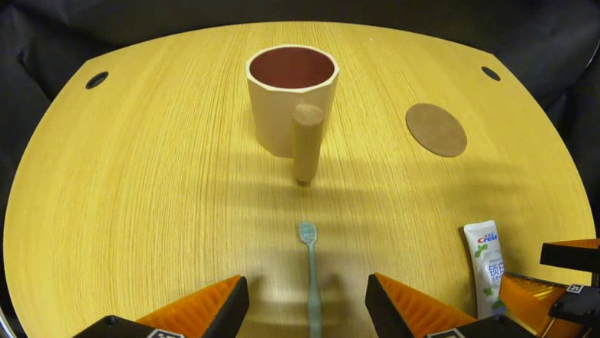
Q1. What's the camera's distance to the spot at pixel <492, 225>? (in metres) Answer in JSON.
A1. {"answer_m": 0.187}

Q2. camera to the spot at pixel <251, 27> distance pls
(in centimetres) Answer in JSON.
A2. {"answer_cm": 39.6}

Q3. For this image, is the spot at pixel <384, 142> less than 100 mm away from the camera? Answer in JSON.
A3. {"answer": false}

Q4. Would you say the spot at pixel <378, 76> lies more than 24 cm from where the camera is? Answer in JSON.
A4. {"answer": true}

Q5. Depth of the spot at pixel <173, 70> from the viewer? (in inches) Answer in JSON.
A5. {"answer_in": 12.6}

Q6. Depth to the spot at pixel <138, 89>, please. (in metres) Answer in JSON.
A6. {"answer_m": 0.299}

